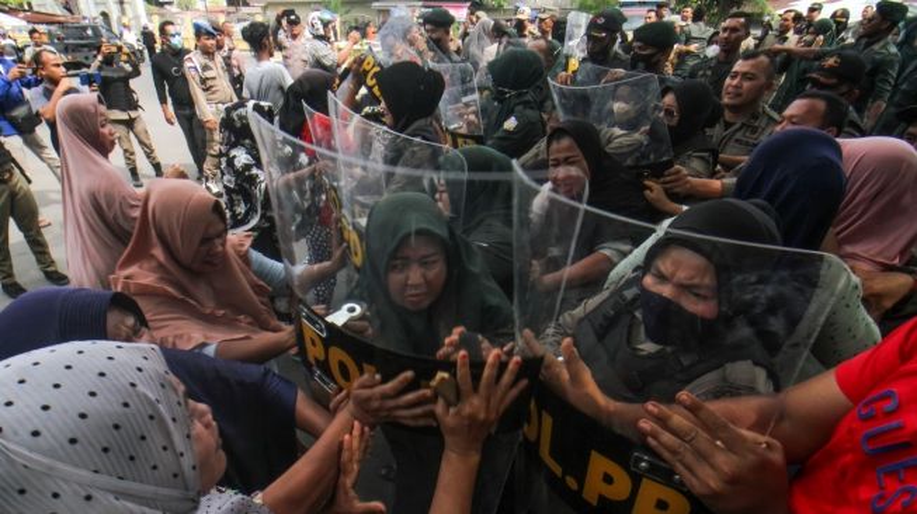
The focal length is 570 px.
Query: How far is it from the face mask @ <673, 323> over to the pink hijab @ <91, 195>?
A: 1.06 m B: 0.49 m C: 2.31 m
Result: C
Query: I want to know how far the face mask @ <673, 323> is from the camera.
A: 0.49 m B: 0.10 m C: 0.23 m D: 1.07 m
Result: D
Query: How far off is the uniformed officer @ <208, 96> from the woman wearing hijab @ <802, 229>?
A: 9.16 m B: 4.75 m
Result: B
